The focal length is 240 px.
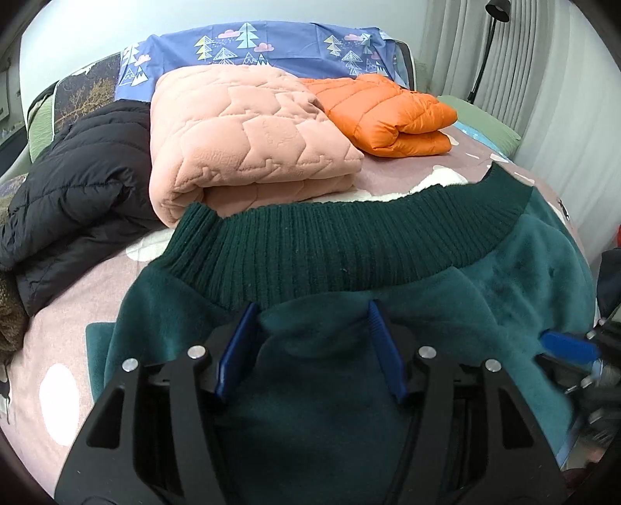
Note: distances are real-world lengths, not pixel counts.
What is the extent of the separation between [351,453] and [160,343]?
10.4 cm

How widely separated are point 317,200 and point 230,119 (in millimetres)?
120

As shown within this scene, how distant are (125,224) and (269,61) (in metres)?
1.011

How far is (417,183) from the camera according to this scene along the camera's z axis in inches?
11.78

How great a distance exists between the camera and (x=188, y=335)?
10.2 cm

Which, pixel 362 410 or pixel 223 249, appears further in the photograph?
pixel 223 249

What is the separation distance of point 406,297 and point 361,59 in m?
1.225

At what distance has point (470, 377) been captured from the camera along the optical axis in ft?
0.201

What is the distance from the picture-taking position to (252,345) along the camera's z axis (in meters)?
0.105

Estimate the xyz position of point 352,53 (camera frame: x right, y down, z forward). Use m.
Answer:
(0.185, -0.943, 0.858)

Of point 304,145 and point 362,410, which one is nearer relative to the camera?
point 362,410

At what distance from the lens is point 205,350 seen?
73mm

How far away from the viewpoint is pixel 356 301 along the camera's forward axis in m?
0.126

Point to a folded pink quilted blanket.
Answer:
(248, 136)

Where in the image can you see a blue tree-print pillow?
(272, 43)

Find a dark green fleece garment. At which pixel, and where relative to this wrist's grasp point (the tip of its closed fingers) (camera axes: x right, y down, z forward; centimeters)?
(505, 295), offset (15.2, 0.2, 1.3)

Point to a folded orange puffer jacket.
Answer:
(388, 113)

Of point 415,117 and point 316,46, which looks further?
point 316,46

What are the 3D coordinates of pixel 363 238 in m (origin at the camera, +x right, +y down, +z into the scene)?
(0.029, -0.007, 0.139)

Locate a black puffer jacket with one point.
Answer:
[74,187]

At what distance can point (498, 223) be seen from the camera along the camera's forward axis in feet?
0.595

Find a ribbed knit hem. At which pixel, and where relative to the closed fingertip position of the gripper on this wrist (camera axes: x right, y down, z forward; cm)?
[349, 241], offset (2.1, -4.0, 0.5)

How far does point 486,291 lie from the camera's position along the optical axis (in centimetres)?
14.5
